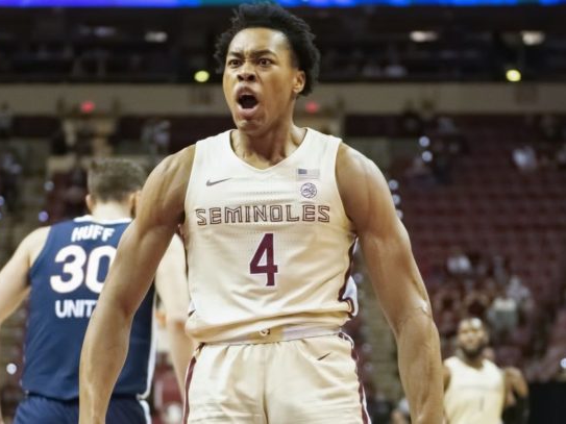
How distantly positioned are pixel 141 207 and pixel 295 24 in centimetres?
73

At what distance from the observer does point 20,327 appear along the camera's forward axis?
20864 millimetres

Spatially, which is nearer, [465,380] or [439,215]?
[465,380]

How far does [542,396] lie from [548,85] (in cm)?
1325

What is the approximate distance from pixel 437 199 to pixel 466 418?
14.1 m

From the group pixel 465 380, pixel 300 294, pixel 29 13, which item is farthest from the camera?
pixel 29 13

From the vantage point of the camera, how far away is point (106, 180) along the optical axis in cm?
584

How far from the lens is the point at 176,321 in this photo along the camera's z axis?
5.56 metres

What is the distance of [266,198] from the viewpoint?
3940 mm

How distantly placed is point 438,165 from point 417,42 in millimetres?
4157

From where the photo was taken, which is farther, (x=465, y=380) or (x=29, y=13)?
(x=29, y=13)

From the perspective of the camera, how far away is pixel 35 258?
19.0 feet

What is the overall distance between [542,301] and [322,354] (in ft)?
57.2

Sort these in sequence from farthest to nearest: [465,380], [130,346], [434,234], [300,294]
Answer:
1. [434,234]
2. [465,380]
3. [130,346]
4. [300,294]

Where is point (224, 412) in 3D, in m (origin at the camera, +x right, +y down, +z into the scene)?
(-0.16, 0.56, 3.81)

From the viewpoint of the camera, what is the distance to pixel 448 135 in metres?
25.9

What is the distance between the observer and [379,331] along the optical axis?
21.6 meters

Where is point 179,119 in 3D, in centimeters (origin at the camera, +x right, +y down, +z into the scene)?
(-205, -184, 2694)

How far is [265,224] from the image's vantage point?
3.92 m

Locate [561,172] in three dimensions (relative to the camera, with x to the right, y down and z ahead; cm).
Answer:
(512, -73, 2495)

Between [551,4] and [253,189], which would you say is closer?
[253,189]

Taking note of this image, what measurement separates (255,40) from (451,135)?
22045mm

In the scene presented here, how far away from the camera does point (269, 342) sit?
389 centimetres
